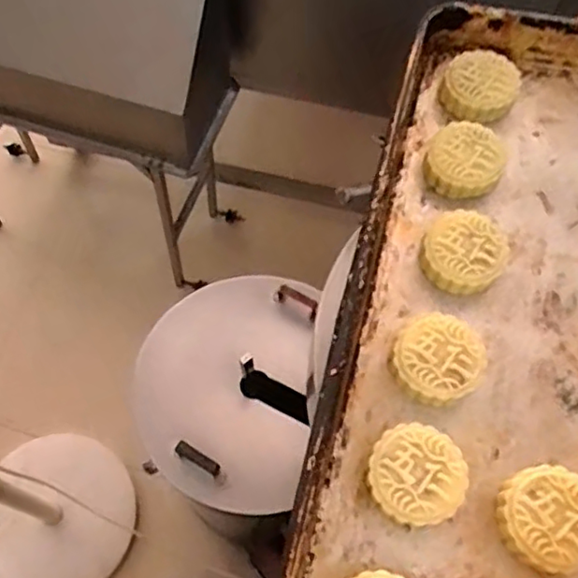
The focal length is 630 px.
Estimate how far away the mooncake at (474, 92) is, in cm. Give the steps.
Edges: (437, 88), (520, 88)
Physical size ≈ 7.7 cm
Size in the image = 520 − 437 = 83 px
Depth = focal length × physical size ÷ size in the image = 630 × 7.7 ÷ 83 = 58.4 cm
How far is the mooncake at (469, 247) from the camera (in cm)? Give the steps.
Edges: (419, 252), (510, 252)
Physical size ≈ 7.5 cm
Size in the image = 510 − 419 = 91 px
Depth = focal length × physical size ÷ size in the image = 630 × 7.5 ÷ 91 = 51.9 cm
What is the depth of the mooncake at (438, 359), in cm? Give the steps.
Edges: (389, 359), (487, 359)
Physical size ≈ 7.5 cm
Size in the image = 487 − 389 = 98 px
Depth = focal length × physical size ÷ size in the image = 630 × 7.5 ÷ 98 = 48.2 cm
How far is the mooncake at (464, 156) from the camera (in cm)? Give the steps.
Edges: (422, 162), (506, 162)
Physical size ≈ 7.4 cm
Size in the image = 506 − 422 = 84 px
Depth = focal length × physical size ÷ size in the image = 630 × 7.4 ÷ 84 = 55.5 cm
